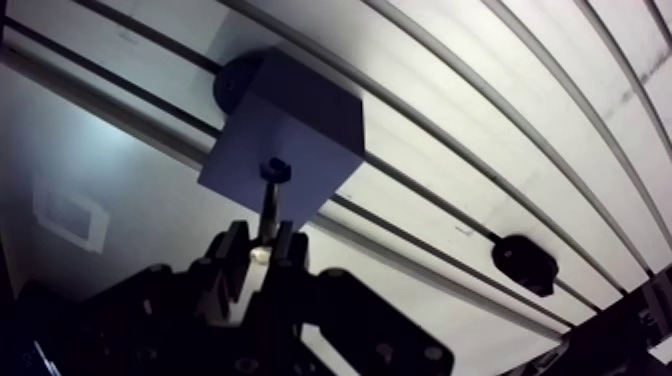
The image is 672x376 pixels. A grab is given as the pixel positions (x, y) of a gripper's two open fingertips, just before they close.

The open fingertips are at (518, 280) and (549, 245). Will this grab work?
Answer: Yes

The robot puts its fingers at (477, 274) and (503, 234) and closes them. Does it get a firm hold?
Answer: No

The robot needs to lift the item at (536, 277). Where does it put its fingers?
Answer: [[505, 279], [550, 240]]

